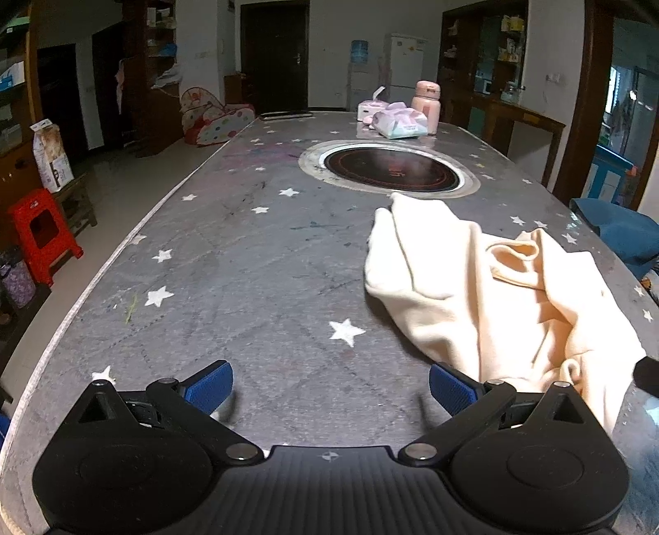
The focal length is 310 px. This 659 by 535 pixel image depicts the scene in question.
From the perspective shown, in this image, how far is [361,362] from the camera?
191mm

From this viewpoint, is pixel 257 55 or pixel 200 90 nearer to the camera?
pixel 200 90

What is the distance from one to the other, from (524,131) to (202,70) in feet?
12.52

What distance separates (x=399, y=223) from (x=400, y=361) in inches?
6.46

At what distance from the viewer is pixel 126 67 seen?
85.55 inches

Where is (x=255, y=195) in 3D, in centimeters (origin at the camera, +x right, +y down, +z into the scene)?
(-9.9, -12.3, 38.0)

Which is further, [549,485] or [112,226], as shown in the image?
[112,226]

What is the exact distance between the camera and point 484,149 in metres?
0.69

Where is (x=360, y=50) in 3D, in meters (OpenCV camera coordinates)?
(0.430, -3.576, 3.539)

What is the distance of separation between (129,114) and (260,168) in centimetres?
360.8

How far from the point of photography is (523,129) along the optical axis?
2.19 metres

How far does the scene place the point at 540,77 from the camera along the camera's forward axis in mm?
1733

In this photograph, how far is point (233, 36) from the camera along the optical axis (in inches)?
124.08

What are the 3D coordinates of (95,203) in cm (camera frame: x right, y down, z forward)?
(-205.9, -75.5, 200.3)

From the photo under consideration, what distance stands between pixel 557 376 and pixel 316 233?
0.25m

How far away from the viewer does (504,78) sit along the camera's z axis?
7.559ft

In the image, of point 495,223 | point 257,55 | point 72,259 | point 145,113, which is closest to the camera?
point 495,223

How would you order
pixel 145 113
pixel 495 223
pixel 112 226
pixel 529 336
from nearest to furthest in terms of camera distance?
pixel 529 336 < pixel 495 223 < pixel 112 226 < pixel 145 113

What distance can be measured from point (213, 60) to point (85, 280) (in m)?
3.33

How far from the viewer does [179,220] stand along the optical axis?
0.33m

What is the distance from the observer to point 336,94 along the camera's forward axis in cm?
403.0

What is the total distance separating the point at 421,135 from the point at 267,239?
57.9 centimetres

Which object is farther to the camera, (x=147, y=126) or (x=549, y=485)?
(x=147, y=126)
